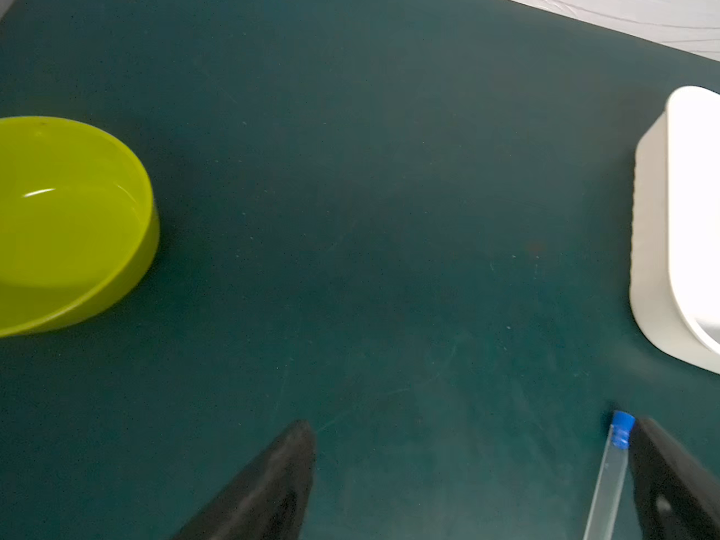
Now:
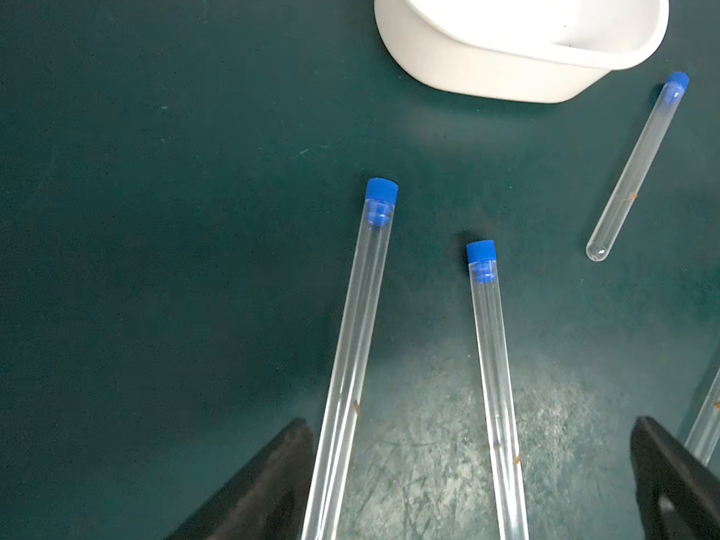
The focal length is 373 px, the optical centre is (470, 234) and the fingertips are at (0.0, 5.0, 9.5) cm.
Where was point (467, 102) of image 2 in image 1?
[675, 361]
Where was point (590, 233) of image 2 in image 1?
out of view
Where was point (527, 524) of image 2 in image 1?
out of view
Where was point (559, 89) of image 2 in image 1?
out of view
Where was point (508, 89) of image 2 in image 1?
[711, 366]
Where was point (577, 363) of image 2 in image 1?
out of view
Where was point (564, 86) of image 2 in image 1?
out of view
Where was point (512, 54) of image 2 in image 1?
out of view
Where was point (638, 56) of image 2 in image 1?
out of view
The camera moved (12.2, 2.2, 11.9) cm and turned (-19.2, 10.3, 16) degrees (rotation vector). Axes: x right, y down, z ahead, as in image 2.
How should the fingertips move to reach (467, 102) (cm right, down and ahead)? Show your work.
In image 1: (675, 361)
Lens distortion: small
Corrected for the turn = (675, 361) rotated by (19.2, -10.3, -16) degrees = (598, 183)
Disparity in x = 598 - 467 = 131 px
Pixels from centre = 598 - 470 = 128 px
Depth = (focal length * move right - pixels from centre * move ahead) / disparity = (373 * 12.2 - 128 * 11.9) / 131 = (4550.6 - 1523.2) / 131 = 3027.4 / 131 = 23.1 cm
Right of the camera: about -0.2 cm
Down from the camera: about -7.7 cm
From the fingertips = (right, down, depth) - fingertips = (-0.2, -7.7, 23.1) - (0.0, 5.0, 9.5) = (-0.2, -12.7, 13.6) cm
Between the fingers? no
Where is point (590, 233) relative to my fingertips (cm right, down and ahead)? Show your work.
In image 1: out of view, so can't triangulate
Estimated depth: about 24.0 cm
Right of the camera = (x - centre x) * depth / focal length = (590 - 470) * 24.0 / 373 = 7.7 cm
Down from the camera = (y - centre y) * depth / focal length = (233 - 234) * 24.0 / 373 = -0.1 cm
From the fingertips = (right, down, depth) - fingertips = (7.7, -0.1, 24.0) - (0.0, 5.0, 9.5) = (7.7, -5.1, 14.5) cm
Between the fingers? no
